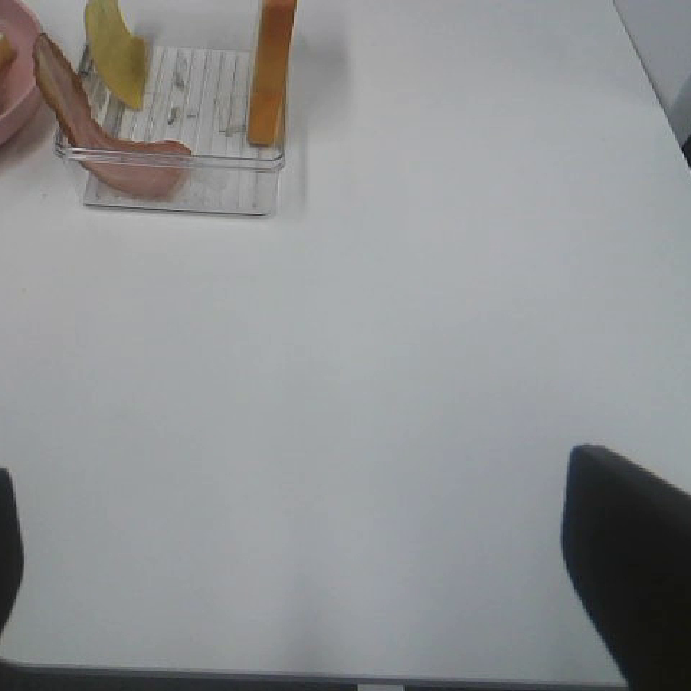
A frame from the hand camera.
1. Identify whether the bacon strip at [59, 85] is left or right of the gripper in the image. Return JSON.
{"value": "left"}
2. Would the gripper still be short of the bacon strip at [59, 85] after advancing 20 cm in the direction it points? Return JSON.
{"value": true}
